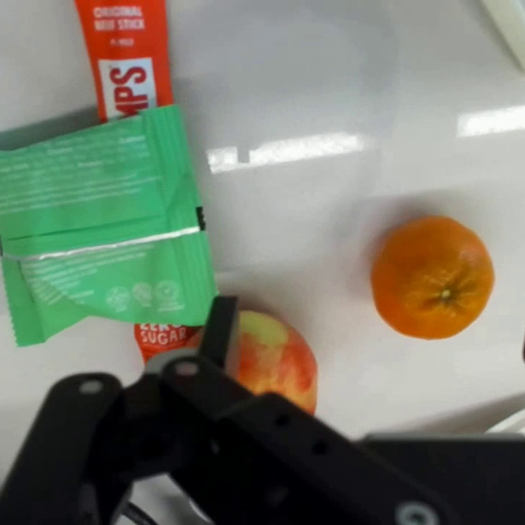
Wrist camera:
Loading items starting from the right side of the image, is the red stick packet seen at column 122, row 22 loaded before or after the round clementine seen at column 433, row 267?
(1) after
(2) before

(1) after

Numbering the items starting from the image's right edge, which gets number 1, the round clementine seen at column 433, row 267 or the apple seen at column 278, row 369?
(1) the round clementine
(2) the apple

(1) the round clementine

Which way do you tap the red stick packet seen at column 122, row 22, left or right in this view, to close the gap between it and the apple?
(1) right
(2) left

(1) right

